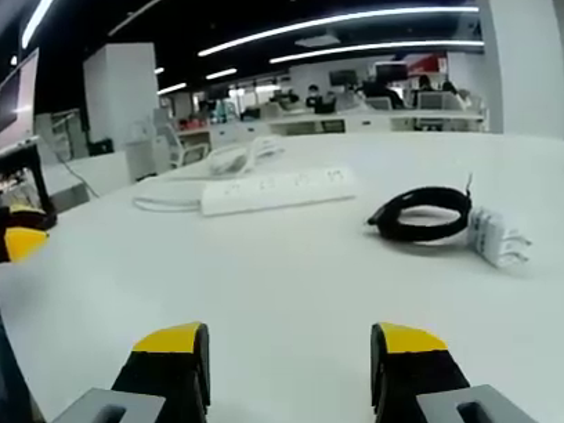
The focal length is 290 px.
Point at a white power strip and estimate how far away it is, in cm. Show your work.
Position in the image: (277, 190)
Edges: (201, 199), (356, 181)
Span in the image = √((356 − 201)² + (199 − 181)²) = 156 px
Actual span ≈ 20.8 cm
Depth = focal length × actual span ÷ span in the image = 290 × 20.8 ÷ 156 = 38.7 cm
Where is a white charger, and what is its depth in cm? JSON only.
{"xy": [495, 237], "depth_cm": 17.7}
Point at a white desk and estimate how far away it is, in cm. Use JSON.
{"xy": [306, 286], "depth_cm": 21.0}
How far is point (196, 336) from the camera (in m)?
0.09
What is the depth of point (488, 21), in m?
1.86
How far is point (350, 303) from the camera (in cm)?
18.5
